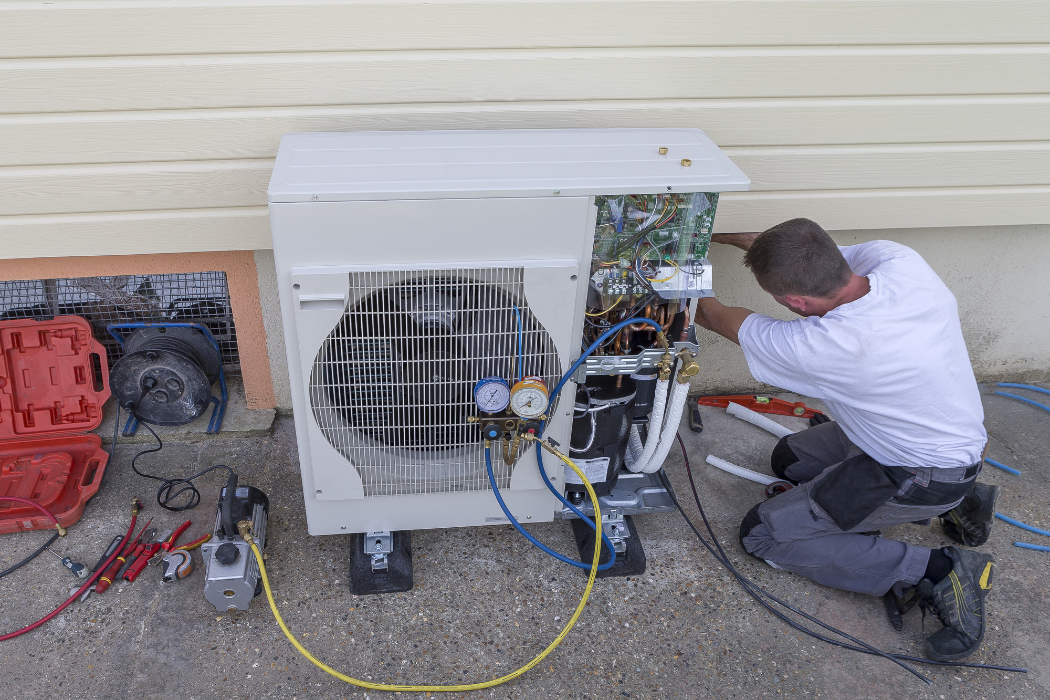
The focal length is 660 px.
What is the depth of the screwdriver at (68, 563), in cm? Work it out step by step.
Edge pixels: (49, 547), (83, 579)
Physical size across the view: about 14.4 cm
Size in the image = sqrt((83 - 49)^2 + (579 - 547)^2) = 47 px
Distance from the camera = focal length * physical size / size in the image = 660 * 14.4 / 47 = 202.2 cm
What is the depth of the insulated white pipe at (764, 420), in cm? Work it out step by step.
Edge pixels: (727, 404), (789, 434)
Physical size across the view: about 29.1 cm
Size in the image = sqrt((789 - 727)^2 + (434 - 404)^2) = 69 px
Distance from the camera = focal length * physical size / size in the image = 660 * 29.1 / 69 = 278.3 cm
